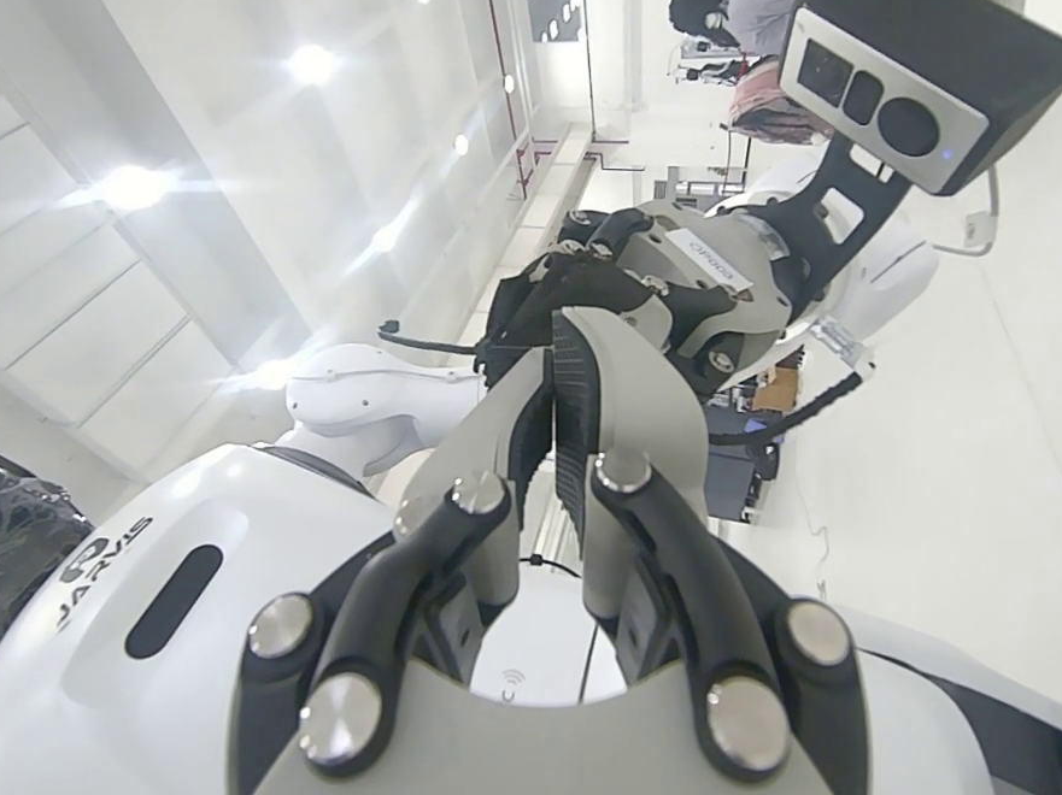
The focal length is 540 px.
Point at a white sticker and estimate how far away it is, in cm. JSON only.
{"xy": [706, 259], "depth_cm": 20.3}
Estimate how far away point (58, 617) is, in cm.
32.6
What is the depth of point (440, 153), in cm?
563.2
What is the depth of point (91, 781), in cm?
29.1
